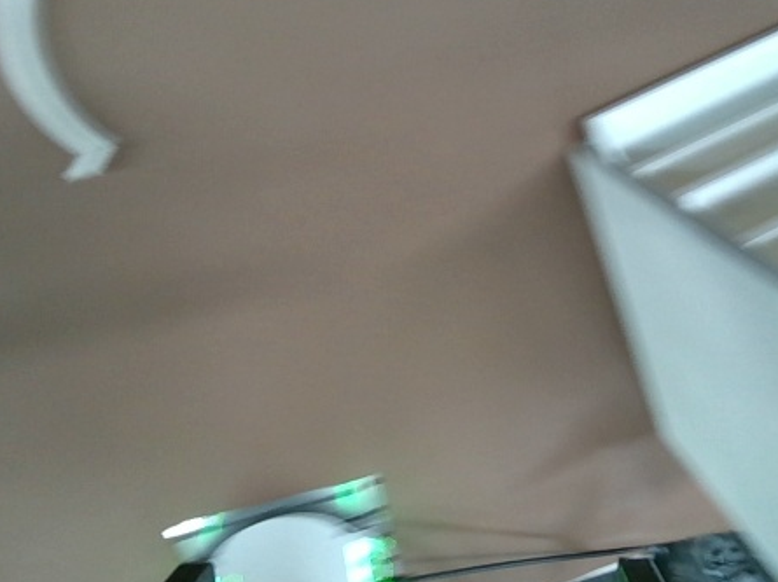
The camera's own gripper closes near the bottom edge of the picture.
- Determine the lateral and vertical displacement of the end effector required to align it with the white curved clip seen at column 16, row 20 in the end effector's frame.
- The gripper should go 26.4 cm to the left and 22.2 cm up.
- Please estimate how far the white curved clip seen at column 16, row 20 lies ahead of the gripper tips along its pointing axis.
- 26.7 cm from the fingertips.
